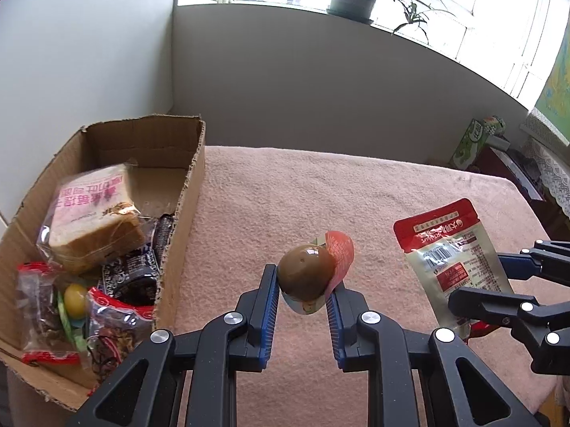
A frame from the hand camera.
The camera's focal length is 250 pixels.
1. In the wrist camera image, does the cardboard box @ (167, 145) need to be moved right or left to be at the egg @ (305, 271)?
Right
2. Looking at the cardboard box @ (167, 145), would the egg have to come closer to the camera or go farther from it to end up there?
Farther
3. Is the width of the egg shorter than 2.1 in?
Yes
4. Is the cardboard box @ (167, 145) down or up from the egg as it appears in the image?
Up
